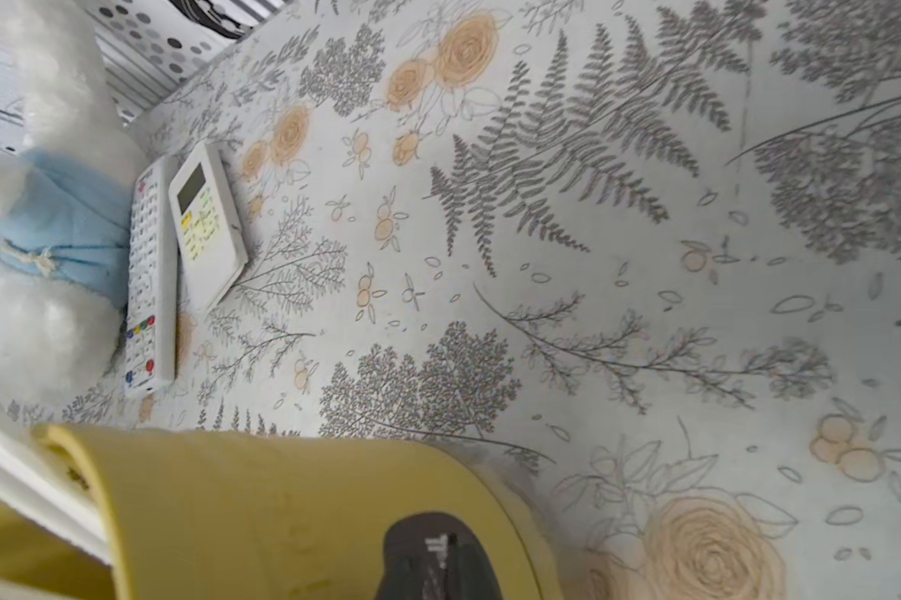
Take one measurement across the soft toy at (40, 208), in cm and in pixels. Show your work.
Actual size: about 29.1 cm
Edge pixels: (12, 396), (73, 1)
Apparent size = sqrt((73 - 12)^2 + (396 - 1)^2) = 400 px
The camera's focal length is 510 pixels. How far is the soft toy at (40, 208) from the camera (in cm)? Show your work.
Distance from the camera = focal length * actual size / apparent size = 510 * 29.1 / 400 = 37.1 cm
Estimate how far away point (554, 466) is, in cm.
19.5
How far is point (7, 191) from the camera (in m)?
0.343
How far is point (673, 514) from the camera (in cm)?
16.8
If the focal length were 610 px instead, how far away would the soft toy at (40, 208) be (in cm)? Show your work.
Distance from the camera = focal length * actual size / apparent size = 610 * 29.1 / 400 = 44.4 cm
